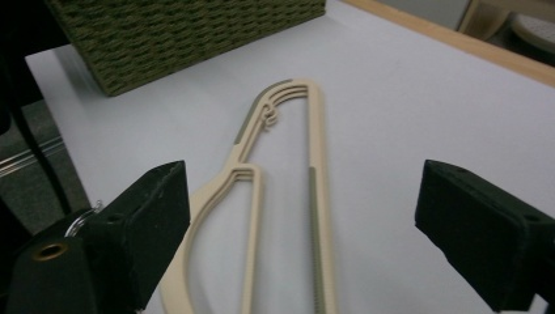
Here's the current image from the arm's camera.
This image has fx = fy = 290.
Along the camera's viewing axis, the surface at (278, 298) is 19.8 centimeters out.
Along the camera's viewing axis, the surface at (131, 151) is 29.1 centimeters out.
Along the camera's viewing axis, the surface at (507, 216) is 6.7 centimeters out.
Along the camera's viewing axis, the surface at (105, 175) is 27.1 centimeters out.
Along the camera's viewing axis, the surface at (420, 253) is 21.7 centimeters out.
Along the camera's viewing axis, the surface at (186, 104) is 33.9 centimeters out.
